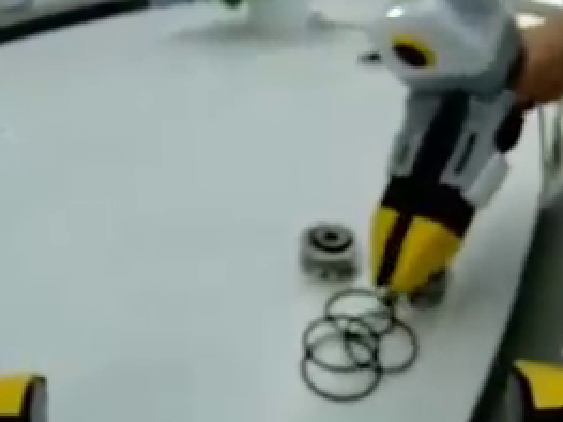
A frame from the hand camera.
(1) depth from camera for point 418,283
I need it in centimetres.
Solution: 25.3
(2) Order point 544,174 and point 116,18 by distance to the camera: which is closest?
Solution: point 544,174
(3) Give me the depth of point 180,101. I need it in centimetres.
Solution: 58.0
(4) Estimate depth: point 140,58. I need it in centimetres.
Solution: 77.4
